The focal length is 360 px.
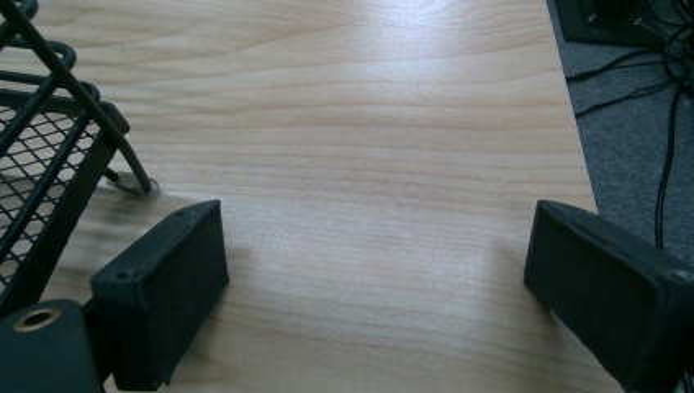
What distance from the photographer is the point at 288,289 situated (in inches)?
4.62

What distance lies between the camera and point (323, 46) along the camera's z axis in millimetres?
171

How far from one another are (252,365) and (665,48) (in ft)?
4.563

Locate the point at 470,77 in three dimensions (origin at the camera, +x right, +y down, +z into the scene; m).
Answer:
(0.056, -0.053, 0.160)

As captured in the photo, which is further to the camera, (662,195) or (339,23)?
(662,195)

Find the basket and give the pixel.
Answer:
[49,154]

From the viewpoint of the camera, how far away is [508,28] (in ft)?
0.574

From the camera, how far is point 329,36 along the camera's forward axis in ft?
0.571

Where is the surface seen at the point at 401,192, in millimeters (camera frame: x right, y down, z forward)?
(21, -1, 134)

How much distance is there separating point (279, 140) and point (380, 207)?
5.0 centimetres

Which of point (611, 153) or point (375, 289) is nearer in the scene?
point (375, 289)

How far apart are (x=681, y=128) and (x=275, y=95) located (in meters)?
1.252

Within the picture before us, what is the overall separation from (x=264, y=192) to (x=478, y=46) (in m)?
0.123

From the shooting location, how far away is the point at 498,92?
0.156 m

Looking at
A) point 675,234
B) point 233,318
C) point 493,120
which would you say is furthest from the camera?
point 675,234

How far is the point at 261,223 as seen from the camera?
0.422ft

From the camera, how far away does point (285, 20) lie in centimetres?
18.0

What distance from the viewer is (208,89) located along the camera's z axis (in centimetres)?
15.9
